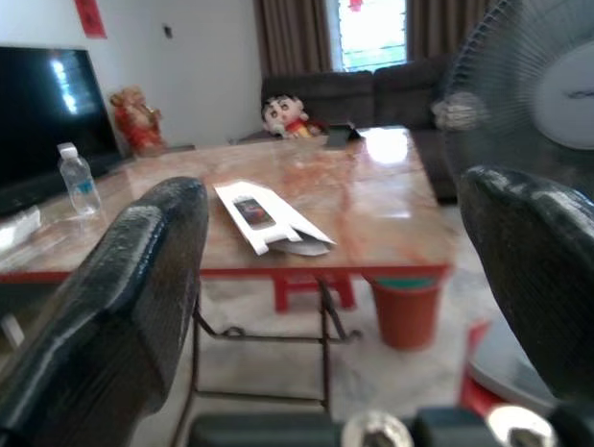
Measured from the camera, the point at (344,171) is 815 mm away.
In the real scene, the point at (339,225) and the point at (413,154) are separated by 400 mm, point to point.
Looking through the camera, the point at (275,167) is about 928 mm away.
